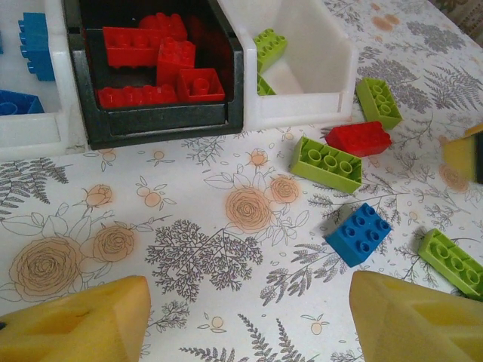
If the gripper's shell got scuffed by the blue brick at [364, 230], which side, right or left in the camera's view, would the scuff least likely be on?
left
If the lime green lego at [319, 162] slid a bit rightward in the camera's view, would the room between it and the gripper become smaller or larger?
larger
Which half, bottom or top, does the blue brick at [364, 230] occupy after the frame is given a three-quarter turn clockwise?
top
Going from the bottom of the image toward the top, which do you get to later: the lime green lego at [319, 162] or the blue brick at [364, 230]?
the lime green lego
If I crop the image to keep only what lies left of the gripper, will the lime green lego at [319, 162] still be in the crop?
no
